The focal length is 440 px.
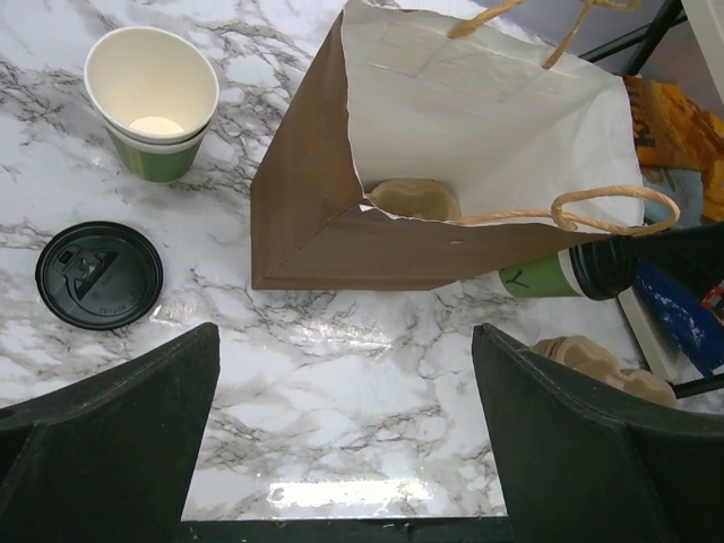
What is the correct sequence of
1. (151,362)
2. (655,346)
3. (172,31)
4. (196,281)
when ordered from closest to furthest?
1. (151,362)
2. (196,281)
3. (172,31)
4. (655,346)

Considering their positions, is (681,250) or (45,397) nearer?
(45,397)

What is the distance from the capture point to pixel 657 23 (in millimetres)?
609

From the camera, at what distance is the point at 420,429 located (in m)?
0.49

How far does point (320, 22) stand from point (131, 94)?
27.1cm

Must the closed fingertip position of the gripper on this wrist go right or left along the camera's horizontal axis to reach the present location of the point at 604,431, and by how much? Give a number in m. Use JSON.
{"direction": "right", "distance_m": 0.044}

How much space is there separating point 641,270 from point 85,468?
720 millimetres

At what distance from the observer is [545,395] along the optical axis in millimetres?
91

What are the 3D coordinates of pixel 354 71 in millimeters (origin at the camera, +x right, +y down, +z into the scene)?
(-7, -135, 289)

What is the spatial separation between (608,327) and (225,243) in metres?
0.55

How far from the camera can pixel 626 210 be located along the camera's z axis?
0.33 metres

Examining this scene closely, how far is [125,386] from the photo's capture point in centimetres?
9.1

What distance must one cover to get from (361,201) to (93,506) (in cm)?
15.5

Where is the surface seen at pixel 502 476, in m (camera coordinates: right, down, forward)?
(0.037, 0.054, 0.119)

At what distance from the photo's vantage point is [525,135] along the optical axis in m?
0.38

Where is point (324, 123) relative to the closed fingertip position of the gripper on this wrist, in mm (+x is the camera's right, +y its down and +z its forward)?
(-16, -102, 91)

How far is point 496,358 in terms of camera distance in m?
0.12

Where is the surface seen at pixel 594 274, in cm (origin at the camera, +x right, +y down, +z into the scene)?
(21.0, -0.2, 40.2)

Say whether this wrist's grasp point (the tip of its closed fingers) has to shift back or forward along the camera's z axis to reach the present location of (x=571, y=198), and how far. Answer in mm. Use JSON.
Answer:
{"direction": "forward", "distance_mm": 56}

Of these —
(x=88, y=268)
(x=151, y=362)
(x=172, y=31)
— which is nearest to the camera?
(x=151, y=362)

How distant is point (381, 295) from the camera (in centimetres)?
50.3

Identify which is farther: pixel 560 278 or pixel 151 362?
pixel 560 278

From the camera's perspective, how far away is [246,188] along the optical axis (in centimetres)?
46.1

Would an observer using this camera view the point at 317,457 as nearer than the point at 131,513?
No

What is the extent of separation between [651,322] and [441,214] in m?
0.38

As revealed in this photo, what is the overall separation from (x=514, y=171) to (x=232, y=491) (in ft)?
1.28

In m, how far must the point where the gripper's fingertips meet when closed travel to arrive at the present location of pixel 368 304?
0.34
